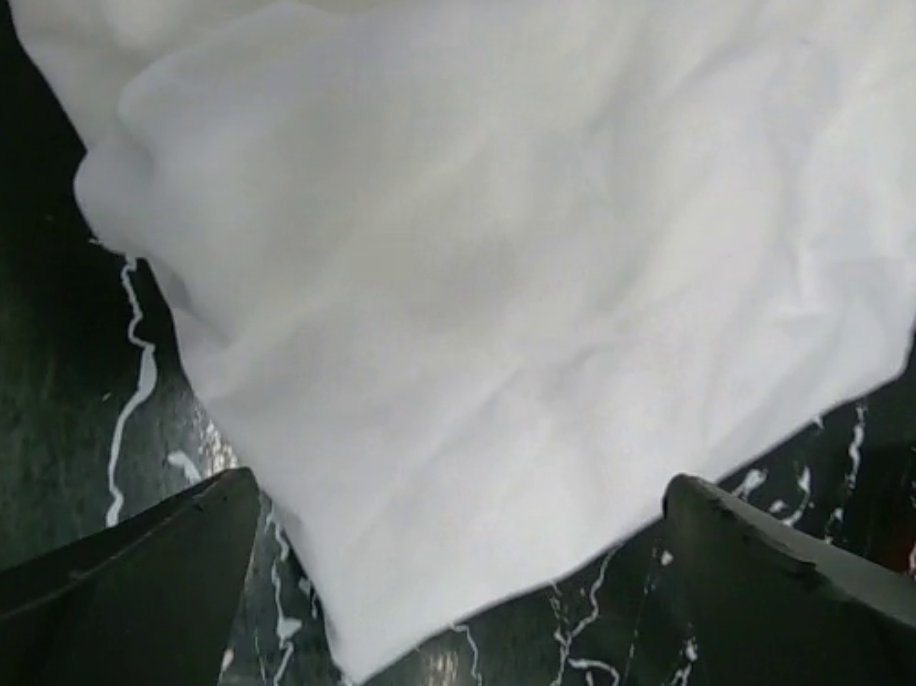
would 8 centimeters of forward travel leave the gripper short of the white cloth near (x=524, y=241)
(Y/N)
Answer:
N.
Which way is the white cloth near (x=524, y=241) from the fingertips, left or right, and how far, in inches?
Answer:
Right 0.6 inches.
